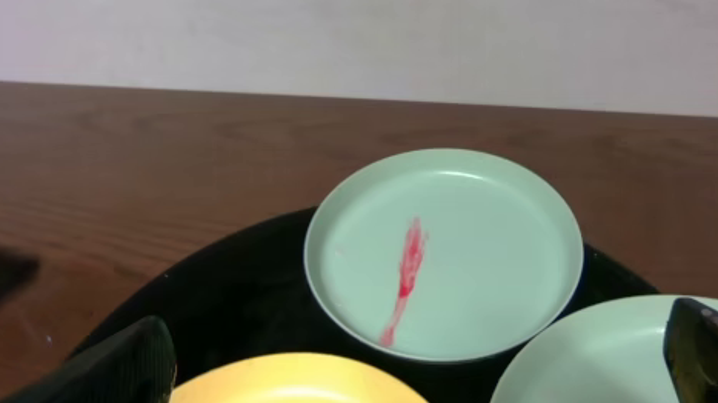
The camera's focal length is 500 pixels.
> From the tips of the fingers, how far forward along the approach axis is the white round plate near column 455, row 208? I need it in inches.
10.3 in forward.
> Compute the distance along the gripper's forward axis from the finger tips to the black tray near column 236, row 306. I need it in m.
That'd be 0.189 m.
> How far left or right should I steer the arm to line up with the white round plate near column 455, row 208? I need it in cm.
3.7 cm to the right, approximately.
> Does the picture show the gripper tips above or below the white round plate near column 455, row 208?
The gripper tips appear below the white round plate near column 455, row 208 in the picture.
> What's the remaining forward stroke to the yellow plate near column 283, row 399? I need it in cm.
Roughly 11.9 cm.
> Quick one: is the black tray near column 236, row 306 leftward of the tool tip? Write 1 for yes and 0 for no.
1
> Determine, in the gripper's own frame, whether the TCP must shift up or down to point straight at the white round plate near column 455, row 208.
Go down.
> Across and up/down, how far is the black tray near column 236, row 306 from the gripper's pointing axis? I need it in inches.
Go 4.4 in to the left and 5.9 in down.
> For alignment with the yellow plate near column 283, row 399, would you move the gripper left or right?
Looks like left.
